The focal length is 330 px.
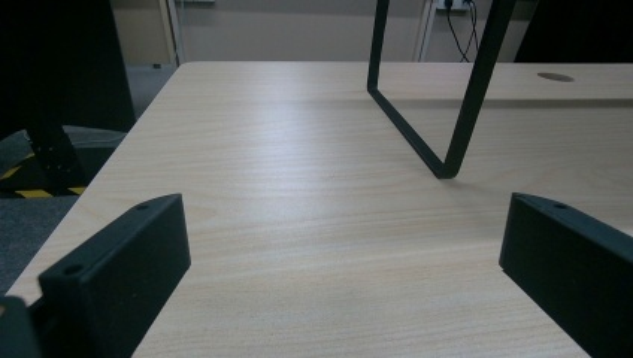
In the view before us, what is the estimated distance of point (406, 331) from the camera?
0.147 metres

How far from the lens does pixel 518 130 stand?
338mm

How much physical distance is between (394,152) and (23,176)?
155.0 cm

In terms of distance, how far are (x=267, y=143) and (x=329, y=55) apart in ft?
4.658

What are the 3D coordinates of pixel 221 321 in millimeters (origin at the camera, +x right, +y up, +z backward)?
(-43, -65, -148)

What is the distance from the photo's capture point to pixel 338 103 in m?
0.379

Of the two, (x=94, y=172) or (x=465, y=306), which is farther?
(x=94, y=172)

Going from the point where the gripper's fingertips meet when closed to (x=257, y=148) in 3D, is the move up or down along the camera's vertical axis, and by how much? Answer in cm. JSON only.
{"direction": "up", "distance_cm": 3.5}

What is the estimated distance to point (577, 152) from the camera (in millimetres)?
303

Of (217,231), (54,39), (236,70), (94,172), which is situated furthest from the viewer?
(94,172)

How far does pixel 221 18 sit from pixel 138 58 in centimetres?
43.1

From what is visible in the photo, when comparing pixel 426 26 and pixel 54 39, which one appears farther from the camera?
pixel 426 26

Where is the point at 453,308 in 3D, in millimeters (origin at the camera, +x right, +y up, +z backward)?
(67, -63, -158)

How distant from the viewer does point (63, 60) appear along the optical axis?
109.1 cm

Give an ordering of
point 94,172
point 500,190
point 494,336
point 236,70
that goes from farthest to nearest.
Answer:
point 94,172 > point 236,70 > point 500,190 > point 494,336

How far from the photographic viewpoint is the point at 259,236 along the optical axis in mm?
195

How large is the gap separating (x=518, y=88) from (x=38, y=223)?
4.509 ft

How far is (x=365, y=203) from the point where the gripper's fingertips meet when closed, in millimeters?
115

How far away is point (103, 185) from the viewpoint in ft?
0.745

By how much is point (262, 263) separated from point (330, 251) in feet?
0.129

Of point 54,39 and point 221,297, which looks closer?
point 221,297

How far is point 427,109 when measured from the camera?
0.374 metres

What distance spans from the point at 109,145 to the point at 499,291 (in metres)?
1.666

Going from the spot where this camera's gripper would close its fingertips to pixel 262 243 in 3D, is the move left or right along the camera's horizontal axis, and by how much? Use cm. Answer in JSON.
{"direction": "left", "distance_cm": 4.1}

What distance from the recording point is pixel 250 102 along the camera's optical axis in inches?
14.57

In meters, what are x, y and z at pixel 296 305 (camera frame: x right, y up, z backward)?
(-0.009, -0.060, -0.157)

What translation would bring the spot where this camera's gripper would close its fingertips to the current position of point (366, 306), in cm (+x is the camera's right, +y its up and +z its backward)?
(1.5, -5.4, -4.4)
